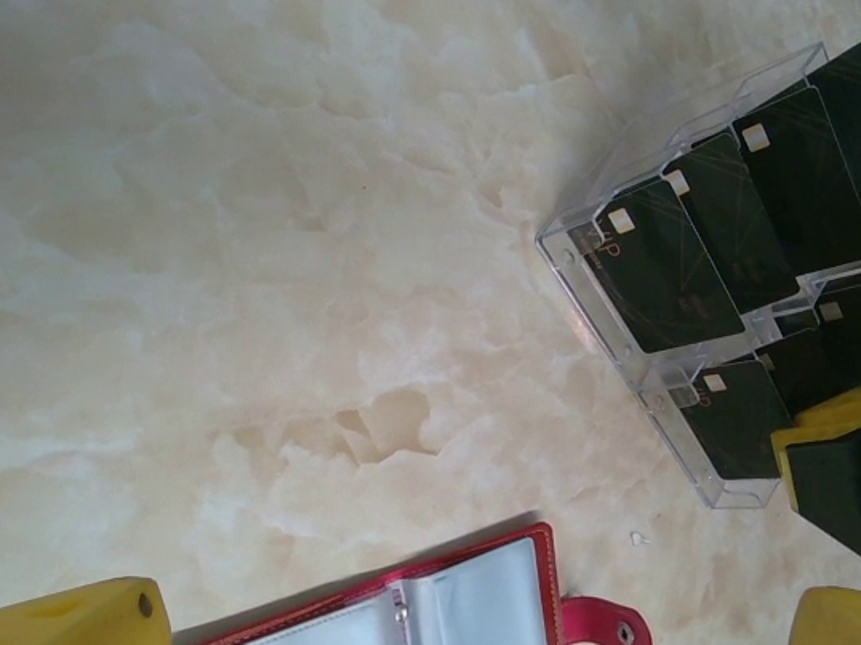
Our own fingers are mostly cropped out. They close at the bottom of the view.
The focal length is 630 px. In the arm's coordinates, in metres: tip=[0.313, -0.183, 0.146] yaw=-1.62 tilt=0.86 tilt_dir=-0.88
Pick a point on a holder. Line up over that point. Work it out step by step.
Holder: pixel (485, 634)
Spot straight below the gripper: (202, 519)
Error right in the image ≈ 0.110 m
Error up in the image ≈ -0.055 m
Image right, in the arm's axes = (cos(yaw), sin(yaw)) = (cos(-1.62), sin(-1.62)) = (-0.049, -0.999)
Image up, in the arm's axes = (-sin(yaw), cos(yaw)) = (0.999, -0.049)
Move = error right · image right + error up · image up = 0.110 · (-0.049, -0.999) + (-0.055) · (0.999, -0.049) = (-0.060, -0.107) m
New position = tip + move = (0.313, -0.183) + (-0.060, -0.107) = (0.253, -0.290) m
Length of the move = √((-0.060)² + (-0.107)²) = 0.123 m
Lined up before moving (within 0.02 m)? 0.123 ≥ 0.02, so no
